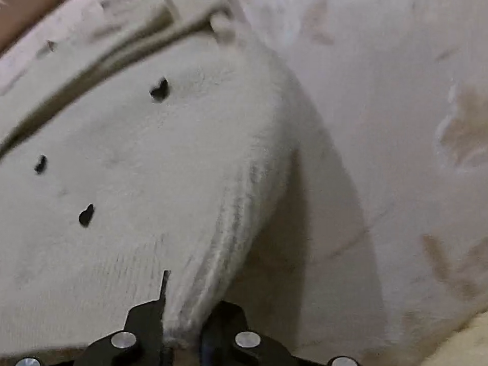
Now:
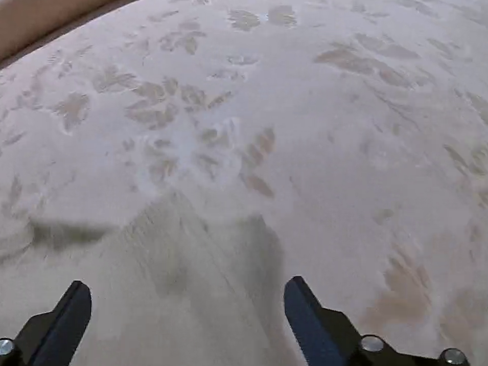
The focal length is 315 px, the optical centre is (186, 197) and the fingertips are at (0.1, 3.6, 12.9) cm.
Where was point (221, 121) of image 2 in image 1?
[276, 0]
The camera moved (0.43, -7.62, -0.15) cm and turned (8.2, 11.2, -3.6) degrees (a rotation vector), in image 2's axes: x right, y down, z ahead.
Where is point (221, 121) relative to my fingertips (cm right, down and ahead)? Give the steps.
Match in image 1: (276, 0)
Lens distortion: too large to triangulate
Depth ≈ 29.5 cm
Right of the camera ≈ 3.4 cm
Down from the camera ≈ -7.4 cm
From the fingertips = (right, down, depth) - fingertips = (3.4, -7.4, 29.5) - (0.1, 3.6, 12.9) = (3.3, -11.0, 16.6) cm
Between the fingers? no
